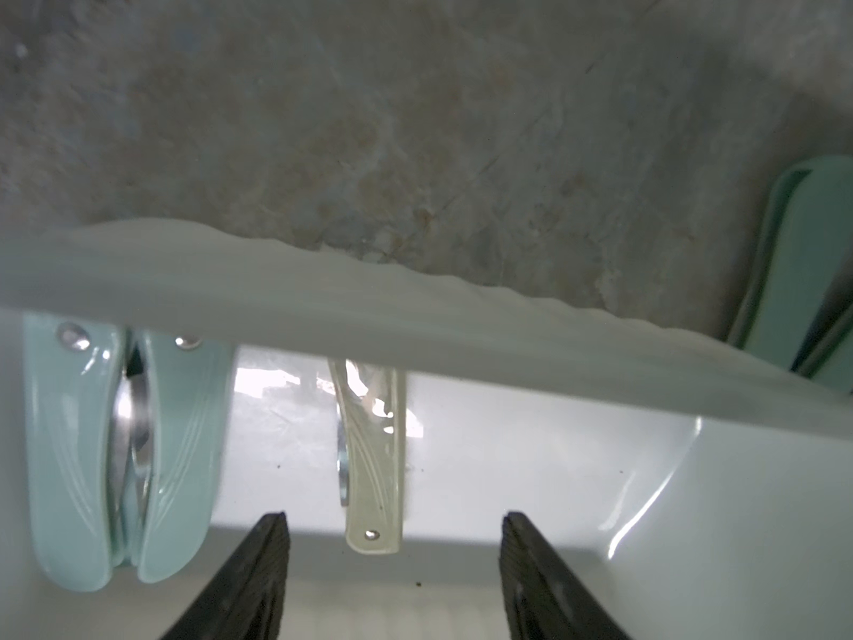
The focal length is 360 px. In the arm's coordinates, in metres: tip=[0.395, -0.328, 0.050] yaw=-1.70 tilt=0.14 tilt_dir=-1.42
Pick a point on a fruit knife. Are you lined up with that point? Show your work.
Fruit knife: pixel (376, 461)
Going straight down, the gripper lands at: (378, 438)
Gap right in the image ≈ -0.001 m
Gap up in the image ≈ -0.008 m
Image right, in the arm's axes = (cos(yaw), sin(yaw)) = (cos(-1.70), sin(-1.70)) = (-0.129, -0.992)
Image up, in the arm's axes = (-sin(yaw), cos(yaw)) = (0.992, -0.129)
Move = gap right * image right + gap up * image up = -0.001 * (-0.129, -0.992) + (-0.008) * (0.992, -0.129) = (-0.008, 0.002) m
New position = tip + move = (0.395, -0.328) + (-0.008, 0.002) = (0.387, -0.326) m
Distance to move = sqrt((-0.008)^2 + 0.002^2) = 0.008 m
Lined up (within 0.02 m)? 0.008 < 0.02, so yes
